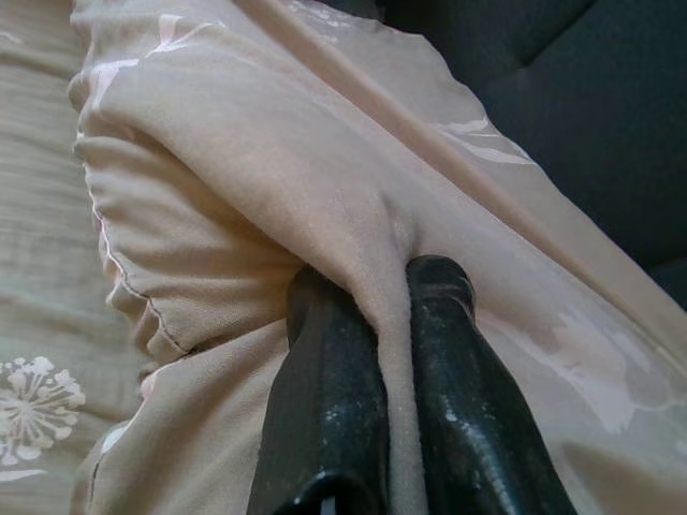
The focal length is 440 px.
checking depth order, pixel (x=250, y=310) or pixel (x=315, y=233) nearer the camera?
Pixel (x=315, y=233)

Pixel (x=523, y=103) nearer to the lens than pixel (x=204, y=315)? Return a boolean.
False

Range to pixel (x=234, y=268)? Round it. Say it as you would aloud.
Ten centimetres

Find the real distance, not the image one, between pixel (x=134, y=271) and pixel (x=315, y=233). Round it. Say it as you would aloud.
Seven centimetres

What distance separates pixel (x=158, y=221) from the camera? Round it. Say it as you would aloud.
Twelve centimetres

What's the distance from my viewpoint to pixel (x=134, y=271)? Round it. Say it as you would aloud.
Twelve centimetres

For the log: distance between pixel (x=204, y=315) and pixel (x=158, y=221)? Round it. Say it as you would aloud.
Three centimetres

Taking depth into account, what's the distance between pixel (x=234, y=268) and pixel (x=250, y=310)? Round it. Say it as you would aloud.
One centimetre

